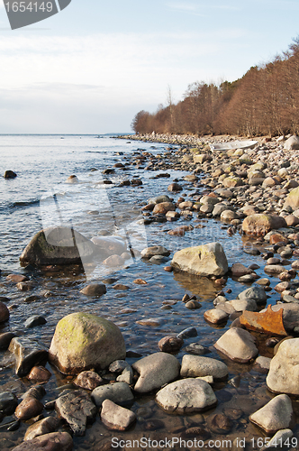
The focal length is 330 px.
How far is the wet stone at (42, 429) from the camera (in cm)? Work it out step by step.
Edge pixels: (24, 433), (60, 421)
True span ~ 28.4 cm
Span in pixels = sqrt((60 - 24)**2 + (433 - 421)**2) = 38 px
Depth = focal length * true span / span in pixels = 330 * 28.4 / 38 = 246.6 cm
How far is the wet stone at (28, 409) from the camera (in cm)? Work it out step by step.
Edge pixels: (18, 419), (38, 399)
True span ~ 22.3 cm
Span in pixels = sqrt((38 - 18)**2 + (419 - 399)**2) = 28 px
Depth = focal length * true span / span in pixels = 330 * 22.3 / 28 = 262.8 cm
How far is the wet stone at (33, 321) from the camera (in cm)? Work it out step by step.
Edge pixels: (24, 324), (45, 318)
True span ~ 26.6 cm
Span in pixels = sqrt((45 - 24)**2 + (324 - 318)**2) = 22 px
Depth = focal length * true span / span in pixels = 330 * 26.6 / 22 = 399.0 cm
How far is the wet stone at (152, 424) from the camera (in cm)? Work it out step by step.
Edge pixels: (143, 425), (164, 425)
True span ~ 17.0 cm
Span in pixels = 164 - 143 = 21 px
Depth = focal length * true span / span in pixels = 330 * 17.0 / 21 = 267.1 cm
